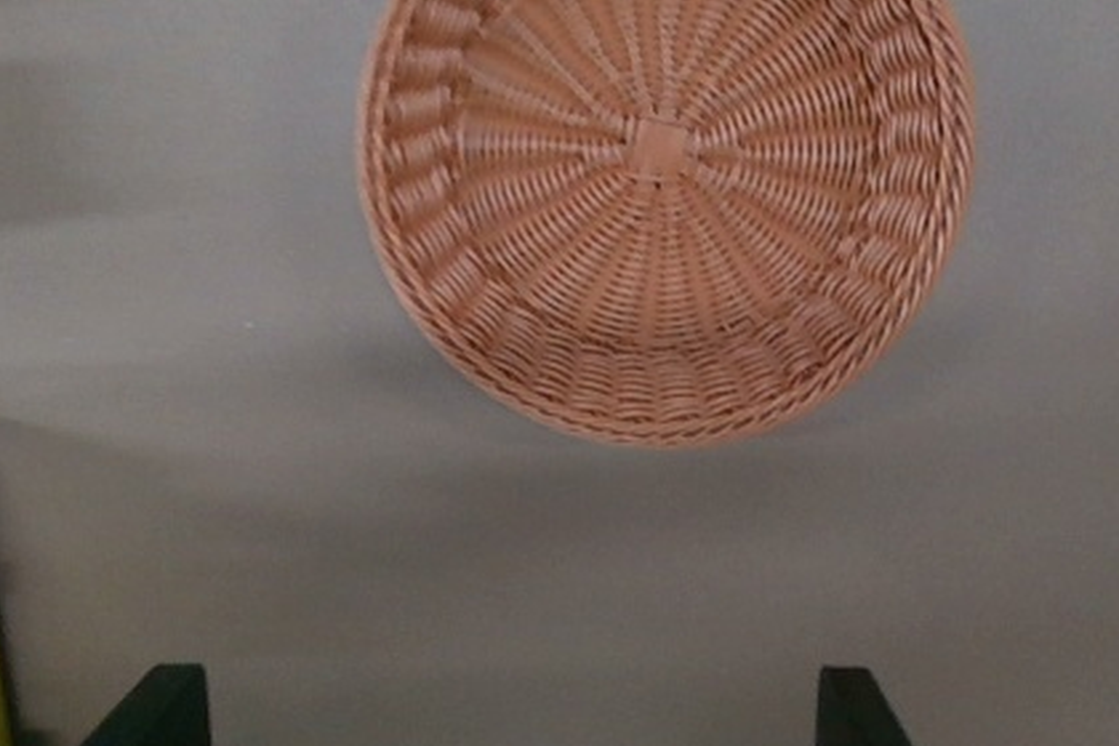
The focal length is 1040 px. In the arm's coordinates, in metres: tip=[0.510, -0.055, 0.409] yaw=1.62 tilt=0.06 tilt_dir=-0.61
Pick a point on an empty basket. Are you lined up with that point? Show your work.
Empty basket: at (667, 131)
Spot straight below the gripper: (596, 294)
Offset right in the image ≈ 0.037 m
Offset up in the image ≈ 0.084 m
Image right, in the arm's axes = (cos(yaw), sin(yaw)) = (cos(1.62), sin(1.62)) = (-0.049, 0.999)
Image up, in the arm's axes = (-sin(yaw), cos(yaw)) = (-0.999, -0.049)
Move = offset right * image right + offset up * image up = 0.037 * (-0.049, 0.999) + 0.084 * (-0.999, -0.049) = (-0.086, 0.033) m
Target = tip + move = (0.510, -0.055) + (-0.086, 0.033) = (0.424, -0.022) m
Length of the move = sqrt((-0.086)^2 + 0.033^2) = 0.092 m
Lined up (within 0.02 m)? 0.092 >= 0.02, so no
